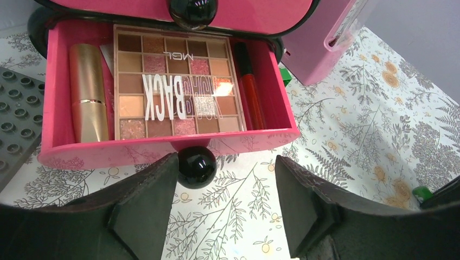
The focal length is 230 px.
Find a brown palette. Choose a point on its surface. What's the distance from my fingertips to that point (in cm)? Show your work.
Where the fingertips would meet: pixel (227, 161), depth ≈ 14.9 cm
Brown palette: pixel (189, 56), depth ≈ 20.5 cm
Forward = object depth - fingertip depth = 20.5 - 14.9 = 5.6 cm
Right of the fingertips ≈ -3.5 cm
Down from the fingertips ≈ -8.6 cm
Total distance = sqrt(forward^2 + right^2 + down^2) = sqrt(5.6^2 + (-3.5)^2 + (-8.6)^2) = 10.8 cm
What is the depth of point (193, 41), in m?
0.214
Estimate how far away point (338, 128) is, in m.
0.349
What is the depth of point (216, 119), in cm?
19.5
